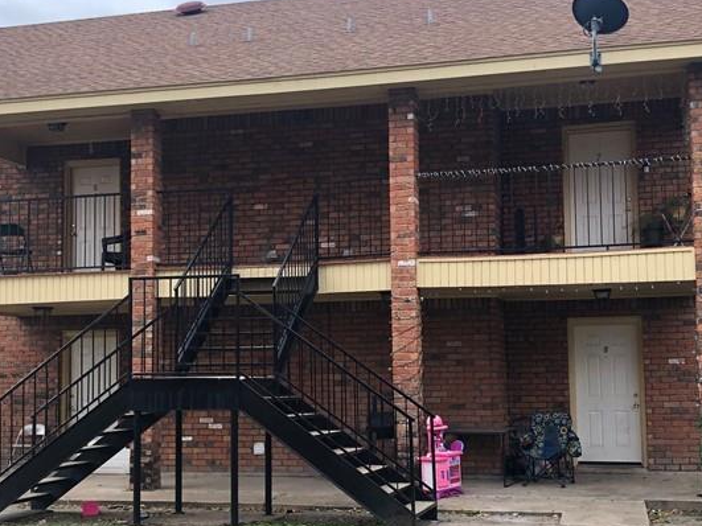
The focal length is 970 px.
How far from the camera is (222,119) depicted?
14943 millimetres

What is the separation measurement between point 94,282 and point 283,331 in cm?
349

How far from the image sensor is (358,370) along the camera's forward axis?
1438 centimetres

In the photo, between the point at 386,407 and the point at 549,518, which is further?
the point at 386,407

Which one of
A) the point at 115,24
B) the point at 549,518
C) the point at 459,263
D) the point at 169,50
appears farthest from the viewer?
the point at 115,24

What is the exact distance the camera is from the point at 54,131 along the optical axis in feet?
47.3

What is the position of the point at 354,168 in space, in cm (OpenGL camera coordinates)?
(5, 140, -1439)

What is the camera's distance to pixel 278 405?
9.81 metres

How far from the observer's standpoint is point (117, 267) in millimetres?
14612

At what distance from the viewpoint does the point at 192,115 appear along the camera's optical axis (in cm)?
1334

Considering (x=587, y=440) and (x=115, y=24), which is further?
(x=115, y=24)

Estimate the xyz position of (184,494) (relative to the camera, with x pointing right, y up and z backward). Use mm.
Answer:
(-2100, -2923, -12045)

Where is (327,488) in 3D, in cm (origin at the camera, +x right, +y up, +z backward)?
(-32, -298, -1268)

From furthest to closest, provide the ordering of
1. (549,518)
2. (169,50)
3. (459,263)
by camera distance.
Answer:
(169,50) > (459,263) > (549,518)

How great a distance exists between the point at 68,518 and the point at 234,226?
217 inches

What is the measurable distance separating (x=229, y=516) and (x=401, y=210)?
13.9ft

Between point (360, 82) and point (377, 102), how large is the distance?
2.75 ft

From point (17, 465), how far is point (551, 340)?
7.61 meters

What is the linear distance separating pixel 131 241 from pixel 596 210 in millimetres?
6513

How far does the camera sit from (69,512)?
36.2 feet

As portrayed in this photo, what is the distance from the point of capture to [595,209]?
13.8 m

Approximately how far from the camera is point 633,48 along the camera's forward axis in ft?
37.2

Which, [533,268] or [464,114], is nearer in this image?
[533,268]
